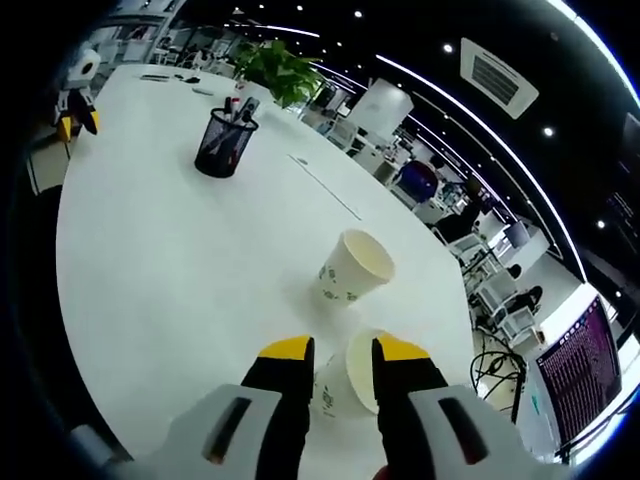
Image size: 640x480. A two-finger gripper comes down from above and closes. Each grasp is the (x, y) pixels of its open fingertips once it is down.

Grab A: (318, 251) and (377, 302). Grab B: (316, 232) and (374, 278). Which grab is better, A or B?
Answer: A

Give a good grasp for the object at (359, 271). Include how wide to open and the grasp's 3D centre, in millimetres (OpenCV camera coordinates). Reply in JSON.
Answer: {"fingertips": [[327, 242], [381, 296]], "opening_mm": 90, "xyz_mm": [20, 29, 244]}

